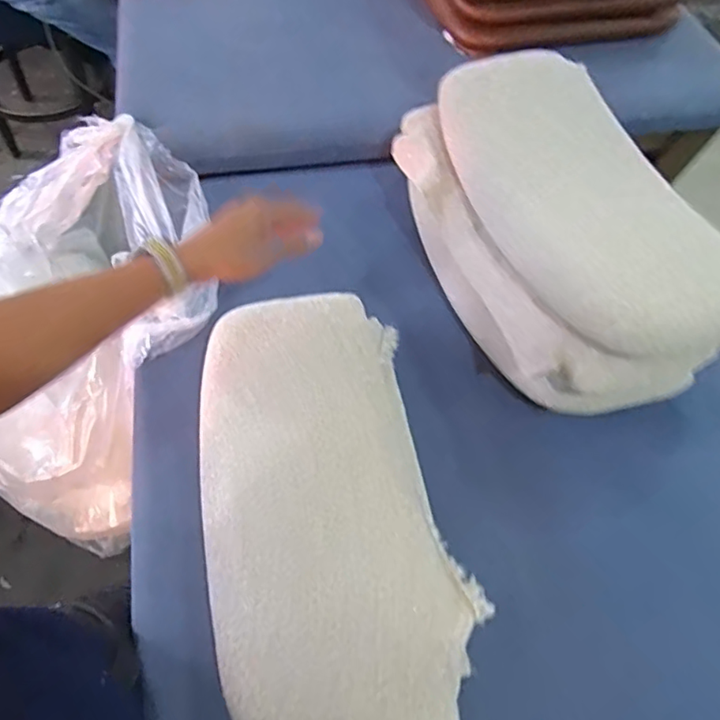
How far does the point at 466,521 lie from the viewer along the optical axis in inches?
30.47

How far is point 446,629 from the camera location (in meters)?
0.574

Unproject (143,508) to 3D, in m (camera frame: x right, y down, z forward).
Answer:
(-0.251, 0.168, 0.635)

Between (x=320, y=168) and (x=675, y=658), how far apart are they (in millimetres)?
750

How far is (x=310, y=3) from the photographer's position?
3.321 feet

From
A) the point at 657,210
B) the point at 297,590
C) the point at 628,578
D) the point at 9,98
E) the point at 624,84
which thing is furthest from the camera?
the point at 9,98

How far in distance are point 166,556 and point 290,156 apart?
59.1cm

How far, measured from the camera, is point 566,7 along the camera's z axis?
0.953 m

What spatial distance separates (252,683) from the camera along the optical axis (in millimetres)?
528

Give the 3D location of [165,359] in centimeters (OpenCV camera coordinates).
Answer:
(-25.4, -0.1, 70.0)

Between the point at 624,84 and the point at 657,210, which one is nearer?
the point at 657,210

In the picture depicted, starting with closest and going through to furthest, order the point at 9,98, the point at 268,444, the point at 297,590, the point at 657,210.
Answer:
1. the point at 297,590
2. the point at 268,444
3. the point at 657,210
4. the point at 9,98

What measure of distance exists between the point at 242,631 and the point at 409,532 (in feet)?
0.605

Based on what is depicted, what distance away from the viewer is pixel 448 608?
584mm

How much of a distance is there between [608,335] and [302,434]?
328 mm

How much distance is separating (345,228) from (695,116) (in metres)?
0.619

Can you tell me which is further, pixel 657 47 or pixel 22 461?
pixel 657 47

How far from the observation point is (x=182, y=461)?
0.642 metres

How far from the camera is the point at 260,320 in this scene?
0.667 metres

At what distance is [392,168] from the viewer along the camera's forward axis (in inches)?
34.76

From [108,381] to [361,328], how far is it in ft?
1.329

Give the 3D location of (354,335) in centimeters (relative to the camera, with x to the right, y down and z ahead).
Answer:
(-1.3, -3.1, 67.6)

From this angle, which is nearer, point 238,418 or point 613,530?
point 238,418
